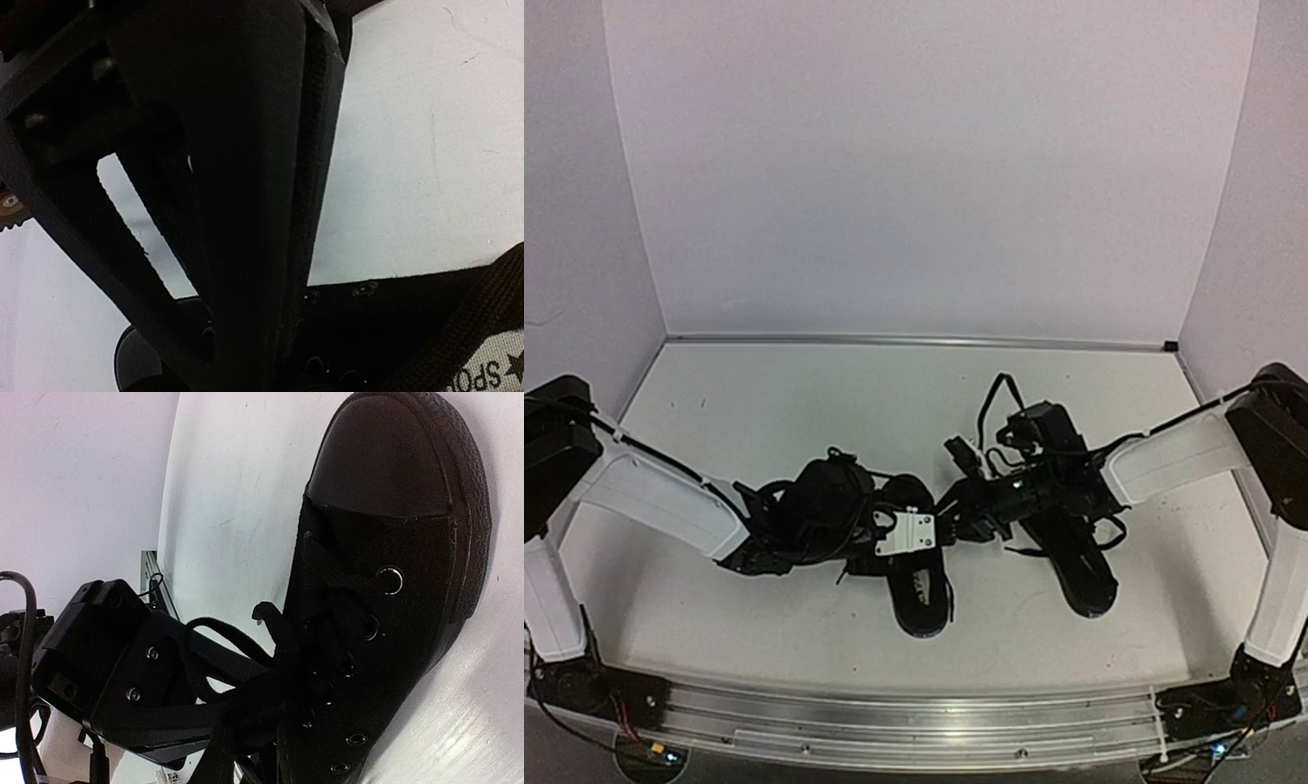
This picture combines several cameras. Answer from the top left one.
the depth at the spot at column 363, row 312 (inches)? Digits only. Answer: 3.7
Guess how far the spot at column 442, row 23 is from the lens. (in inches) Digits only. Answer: 5.8
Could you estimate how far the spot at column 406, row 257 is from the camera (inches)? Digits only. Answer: 5.2
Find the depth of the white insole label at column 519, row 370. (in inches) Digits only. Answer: 3.1
